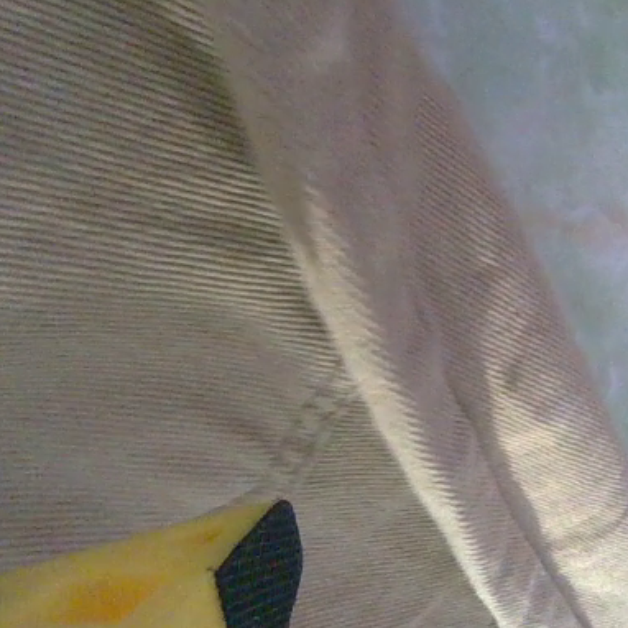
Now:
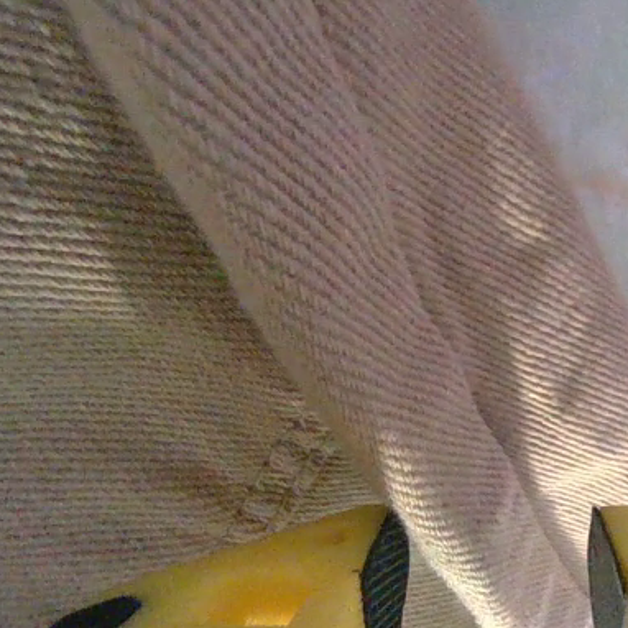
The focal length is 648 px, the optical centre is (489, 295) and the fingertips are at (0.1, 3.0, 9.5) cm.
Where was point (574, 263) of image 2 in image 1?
[516, 282]
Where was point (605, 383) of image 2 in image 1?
[540, 371]
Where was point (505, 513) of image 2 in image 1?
[473, 465]
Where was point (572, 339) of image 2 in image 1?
[515, 336]
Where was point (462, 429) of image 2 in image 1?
[438, 401]
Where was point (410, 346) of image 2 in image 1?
[405, 339]
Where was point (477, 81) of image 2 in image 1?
[452, 154]
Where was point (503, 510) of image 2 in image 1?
[472, 462]
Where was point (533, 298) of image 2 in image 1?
[486, 305]
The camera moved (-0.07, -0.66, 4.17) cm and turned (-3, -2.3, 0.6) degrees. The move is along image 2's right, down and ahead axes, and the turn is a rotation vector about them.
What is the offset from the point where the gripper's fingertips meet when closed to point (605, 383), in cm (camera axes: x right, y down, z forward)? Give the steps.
In image 1: (540, 371)
Lens distortion: small
Without the rotation = (540, 371) rotated by (3, 2.3, -0.6) degrees = (567, 336)
Disparity in y = 336 - 383 = -47 px
Pixels from centre = 336 - 295 = 41 px
Depth = (focal length * move down - pixels from centre * move ahead) / disparity = (648 * (-0.66) - 41 * 4.17) / (-47) = (-427.68 - 170.97) / (-47) = -598.65 / (-47) = 12.7 cm
Right of the camera = (x - centre x) * depth / focal length = (605 - 489) * 12.7 / 648 = 2.3 cm
Down from the camera = (y - centre y) * depth / focal length = (383 - 295) * 12.7 / 648 = 1.7 cm
From the fingertips = (right, down, depth) - fingertips = (2.3, 1.7, 12.7) - (0.1, 3.0, 9.5) = (2.2, -1.3, 3.2) cm
Between the fingers? no
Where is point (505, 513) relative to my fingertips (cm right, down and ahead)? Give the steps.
In image 1: (473, 465)
Lens distortion: small
Without the rotation = (473, 465) rotated by (3, 2.3, -0.6) degrees = (501, 429)
Disparity in y = 429 - 513 = -84 px
Pixels from centre = 429 - 295 = 134 px
Depth = (focal length * move down - pixels from centre * move ahead) / disparity = (648 * (-0.66) - 134 * 4.17) / (-84) = (-427.68 - 558.78) / (-84) = -986.46 / (-84) = 11.7 cm
Right of the camera = (x - centre x) * depth / focal length = (505 - 489) * 11.7 / 648 = 0.3 cm
Down from the camera = (y - centre y) * depth / focal length = (513 - 295) * 11.7 / 648 = 3.9 cm
From the fingertips = (right, down, depth) - fingertips = (0.3, 3.9, 11.7) - (0.1, 3.0, 9.5) = (0.2, 0.9, 2.2) cm
Between the fingers? no
